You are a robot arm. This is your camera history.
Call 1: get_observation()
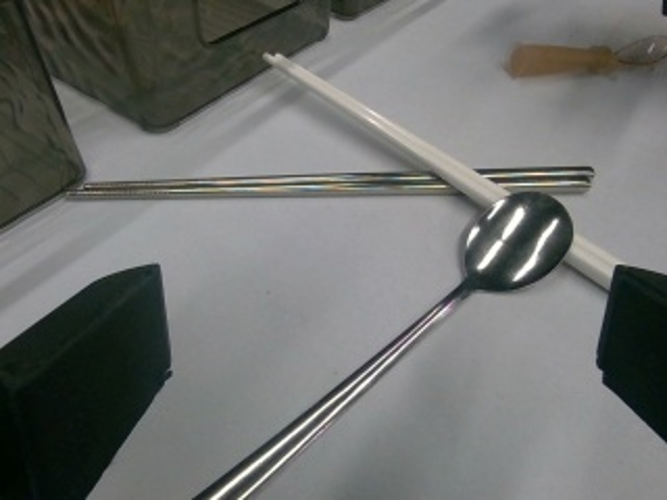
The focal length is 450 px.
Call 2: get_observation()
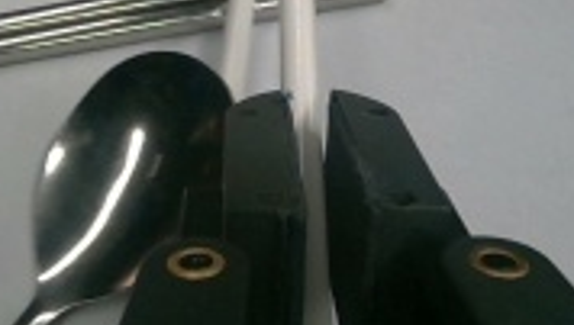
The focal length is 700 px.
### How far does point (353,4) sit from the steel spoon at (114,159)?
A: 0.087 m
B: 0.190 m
A

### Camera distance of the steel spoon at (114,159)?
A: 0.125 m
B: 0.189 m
A

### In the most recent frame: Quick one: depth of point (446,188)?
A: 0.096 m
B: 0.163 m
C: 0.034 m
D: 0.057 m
B

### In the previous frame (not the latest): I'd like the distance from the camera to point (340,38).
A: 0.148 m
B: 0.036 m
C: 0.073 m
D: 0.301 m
D

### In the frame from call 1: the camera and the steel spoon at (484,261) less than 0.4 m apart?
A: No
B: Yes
B

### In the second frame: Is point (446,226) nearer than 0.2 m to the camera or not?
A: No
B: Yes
B

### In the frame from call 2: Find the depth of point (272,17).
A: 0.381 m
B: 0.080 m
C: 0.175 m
C

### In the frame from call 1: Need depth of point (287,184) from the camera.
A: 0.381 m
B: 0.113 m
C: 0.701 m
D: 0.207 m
D

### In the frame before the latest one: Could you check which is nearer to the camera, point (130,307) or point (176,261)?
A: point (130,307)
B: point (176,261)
A

